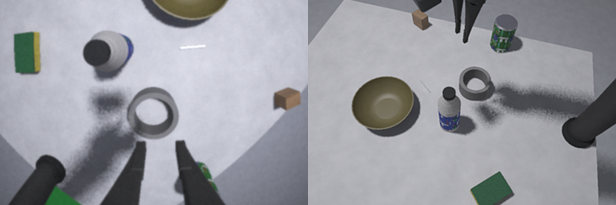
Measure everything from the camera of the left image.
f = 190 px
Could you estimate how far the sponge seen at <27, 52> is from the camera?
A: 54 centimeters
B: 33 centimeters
B: 33 centimeters
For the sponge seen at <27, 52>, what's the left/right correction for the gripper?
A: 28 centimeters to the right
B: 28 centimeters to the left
B: 28 centimeters to the left
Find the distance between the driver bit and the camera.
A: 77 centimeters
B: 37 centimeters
B: 37 centimeters
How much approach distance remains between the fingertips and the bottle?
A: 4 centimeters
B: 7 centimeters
B: 7 centimeters
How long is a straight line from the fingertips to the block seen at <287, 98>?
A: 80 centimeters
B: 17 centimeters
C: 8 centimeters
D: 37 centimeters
D: 37 centimeters
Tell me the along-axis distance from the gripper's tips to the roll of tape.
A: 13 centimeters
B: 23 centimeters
B: 23 centimeters
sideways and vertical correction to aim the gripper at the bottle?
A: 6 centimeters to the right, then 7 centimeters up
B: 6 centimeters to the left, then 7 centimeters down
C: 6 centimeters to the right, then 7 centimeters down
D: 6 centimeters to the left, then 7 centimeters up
D: 6 centimeters to the left, then 7 centimeters up
